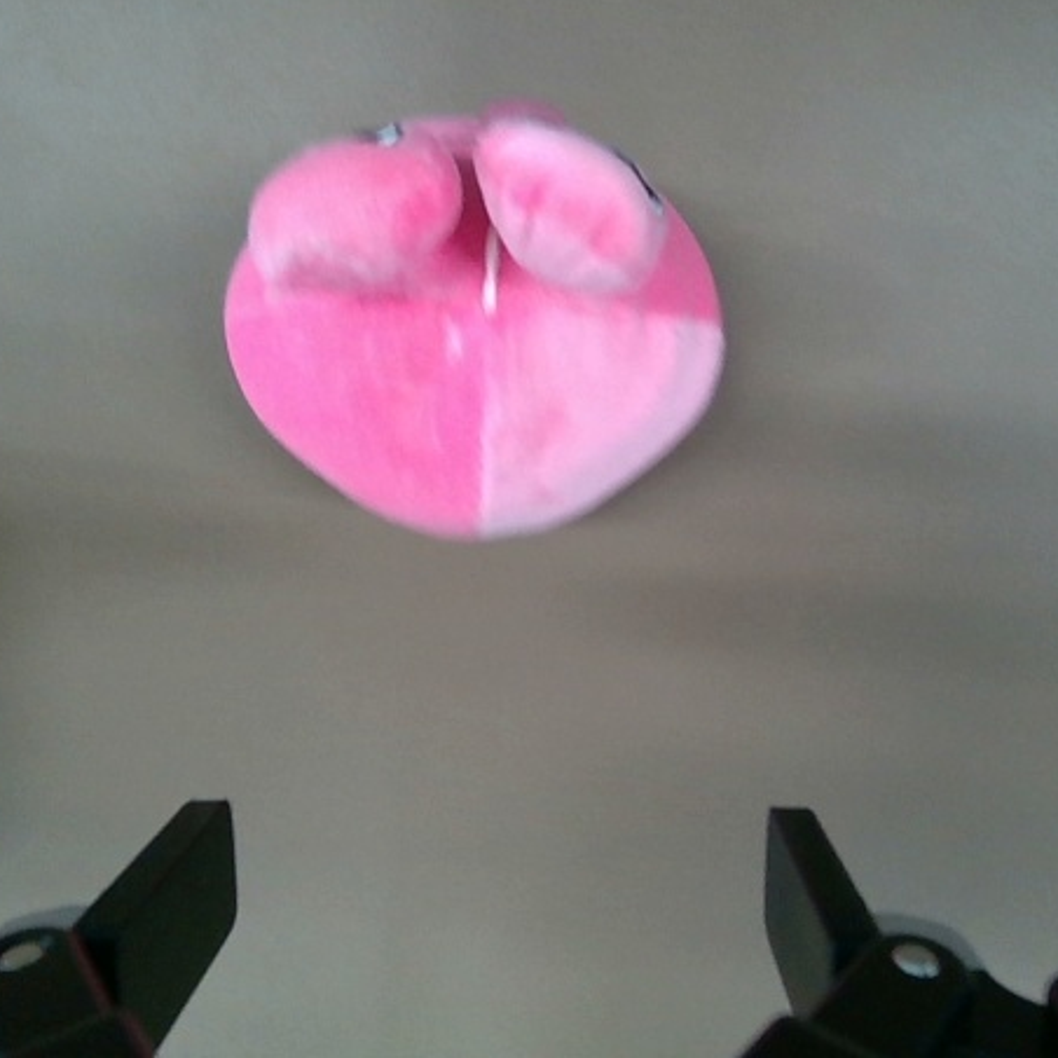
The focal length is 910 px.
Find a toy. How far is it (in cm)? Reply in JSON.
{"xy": [473, 314], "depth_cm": 27.1}
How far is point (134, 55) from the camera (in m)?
0.383
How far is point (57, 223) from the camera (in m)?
0.403
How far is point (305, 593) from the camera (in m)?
0.454
